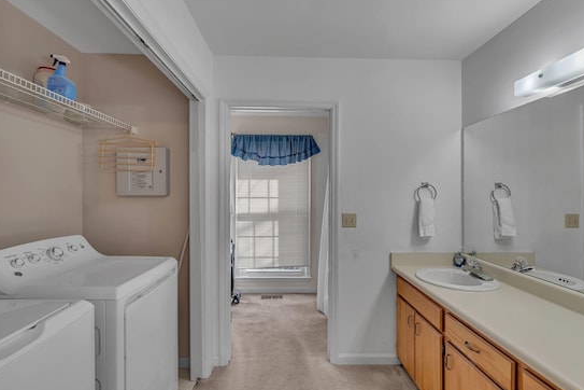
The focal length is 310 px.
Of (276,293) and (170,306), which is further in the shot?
(276,293)

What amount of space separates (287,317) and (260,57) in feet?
8.24

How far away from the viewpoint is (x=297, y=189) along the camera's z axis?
13.2 feet

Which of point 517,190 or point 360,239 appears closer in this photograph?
point 517,190

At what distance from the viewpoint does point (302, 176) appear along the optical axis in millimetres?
4017

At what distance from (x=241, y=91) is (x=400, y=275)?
1.82 m

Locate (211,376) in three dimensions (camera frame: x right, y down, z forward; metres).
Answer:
(-0.59, 1.33, 2.21)

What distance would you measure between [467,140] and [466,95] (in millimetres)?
347

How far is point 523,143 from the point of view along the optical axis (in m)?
1.87

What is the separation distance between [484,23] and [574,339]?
71.3 inches

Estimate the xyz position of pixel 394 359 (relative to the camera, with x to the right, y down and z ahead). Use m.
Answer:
(0.80, 1.29, 2.39)

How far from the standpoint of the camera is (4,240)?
1.62m

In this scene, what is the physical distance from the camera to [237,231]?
3990 mm

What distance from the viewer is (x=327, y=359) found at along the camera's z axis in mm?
2427

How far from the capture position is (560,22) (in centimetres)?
167

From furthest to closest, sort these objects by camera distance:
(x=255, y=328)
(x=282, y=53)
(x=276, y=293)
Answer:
(x=276, y=293) > (x=255, y=328) > (x=282, y=53)

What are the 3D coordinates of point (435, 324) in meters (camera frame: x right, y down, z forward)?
(0.81, 0.74, 1.76)

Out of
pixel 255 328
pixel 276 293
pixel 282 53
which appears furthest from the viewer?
pixel 276 293

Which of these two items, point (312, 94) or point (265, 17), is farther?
point (312, 94)

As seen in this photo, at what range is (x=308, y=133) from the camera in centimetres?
396

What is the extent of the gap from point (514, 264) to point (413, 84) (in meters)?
1.46

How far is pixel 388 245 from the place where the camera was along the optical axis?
2.42 m

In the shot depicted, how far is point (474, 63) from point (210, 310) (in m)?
2.67
